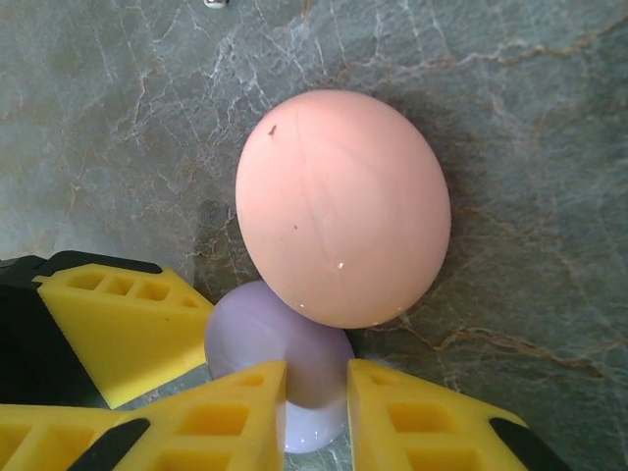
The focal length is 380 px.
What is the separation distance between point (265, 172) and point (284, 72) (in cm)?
3.2

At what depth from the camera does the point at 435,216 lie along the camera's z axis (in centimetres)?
6.4

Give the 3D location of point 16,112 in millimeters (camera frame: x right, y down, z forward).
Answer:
(-185, -73, 232)

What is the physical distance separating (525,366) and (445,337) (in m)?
0.016

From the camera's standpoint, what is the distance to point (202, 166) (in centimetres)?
12.5

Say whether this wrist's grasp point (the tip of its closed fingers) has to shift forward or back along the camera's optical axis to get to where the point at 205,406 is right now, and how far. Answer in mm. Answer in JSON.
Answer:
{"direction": "back", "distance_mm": 24}

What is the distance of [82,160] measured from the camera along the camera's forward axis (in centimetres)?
18.7

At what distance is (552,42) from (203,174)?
0.101 metres

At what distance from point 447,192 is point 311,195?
25mm

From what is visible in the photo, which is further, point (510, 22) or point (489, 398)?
point (489, 398)

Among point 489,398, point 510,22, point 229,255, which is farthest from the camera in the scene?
point 229,255

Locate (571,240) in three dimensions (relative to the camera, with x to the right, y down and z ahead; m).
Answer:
(0.043, 0.001, 0.064)

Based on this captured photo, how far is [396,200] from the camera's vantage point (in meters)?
0.063

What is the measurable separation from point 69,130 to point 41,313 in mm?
108

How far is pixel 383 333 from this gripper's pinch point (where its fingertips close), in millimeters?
19

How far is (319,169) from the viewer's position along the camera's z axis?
68 millimetres

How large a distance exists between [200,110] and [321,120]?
6.5cm

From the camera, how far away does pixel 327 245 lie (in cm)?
7.1

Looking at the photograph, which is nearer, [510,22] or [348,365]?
[510,22]

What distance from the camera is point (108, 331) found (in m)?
0.125

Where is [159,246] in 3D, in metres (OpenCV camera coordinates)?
(-0.066, 0.006, 0.160)

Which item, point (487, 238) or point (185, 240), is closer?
point (487, 238)

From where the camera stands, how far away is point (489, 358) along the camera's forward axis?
8.0cm

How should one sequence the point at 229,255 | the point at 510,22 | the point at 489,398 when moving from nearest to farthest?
the point at 510,22 < the point at 489,398 < the point at 229,255

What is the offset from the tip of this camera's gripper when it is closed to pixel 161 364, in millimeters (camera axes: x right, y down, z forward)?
(-55, 11, 39)

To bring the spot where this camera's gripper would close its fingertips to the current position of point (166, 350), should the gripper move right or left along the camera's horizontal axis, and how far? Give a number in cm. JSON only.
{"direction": "left", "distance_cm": 5.2}

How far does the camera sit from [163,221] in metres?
0.153
